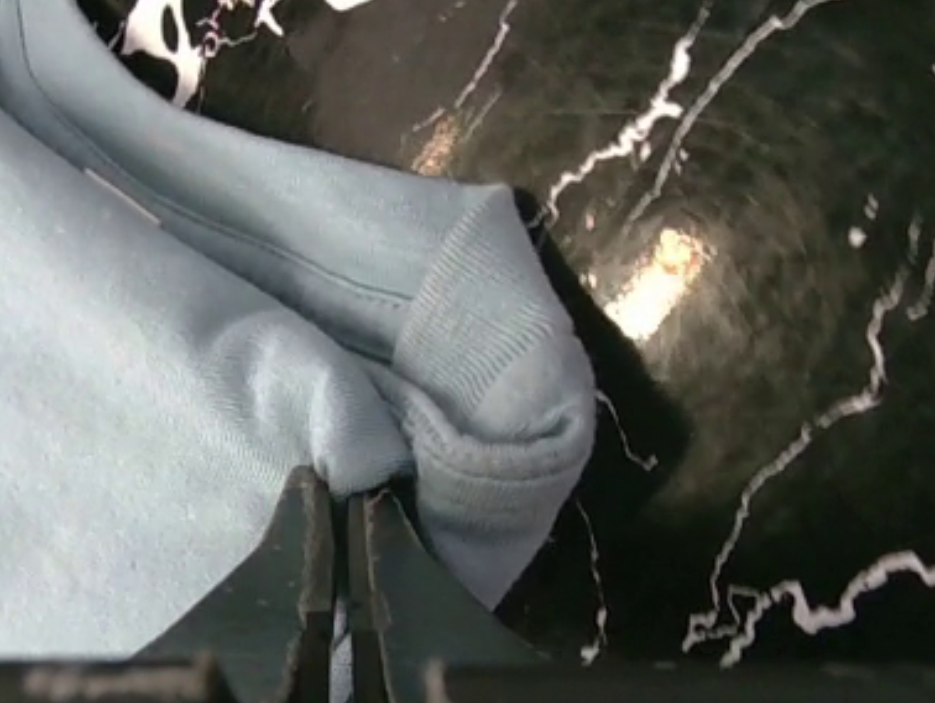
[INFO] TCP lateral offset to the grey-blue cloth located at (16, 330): left: 0.065 m
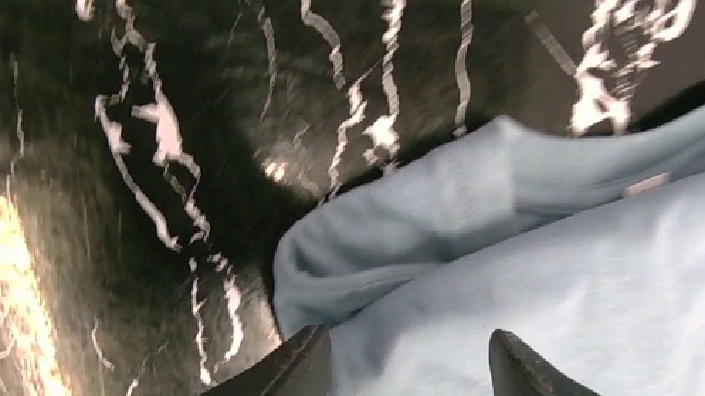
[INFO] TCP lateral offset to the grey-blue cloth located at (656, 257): right: 0.093 m
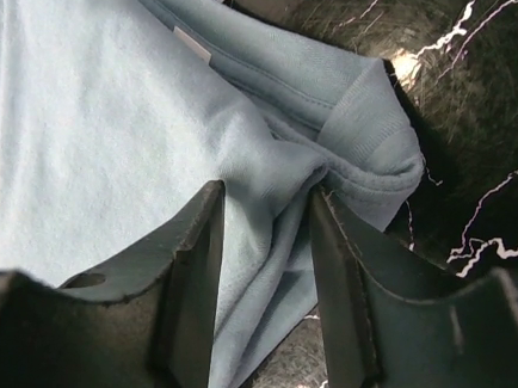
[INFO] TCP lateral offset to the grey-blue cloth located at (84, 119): left: 0.080 m
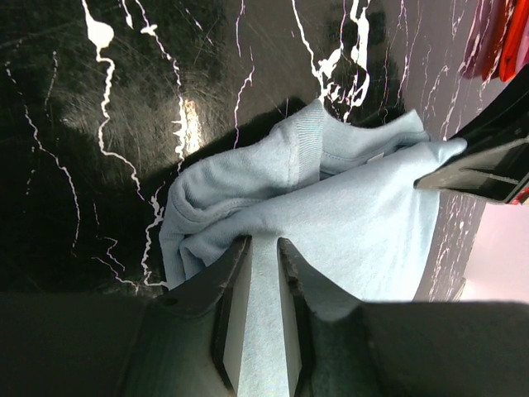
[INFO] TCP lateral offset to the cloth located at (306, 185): right: 0.022 m
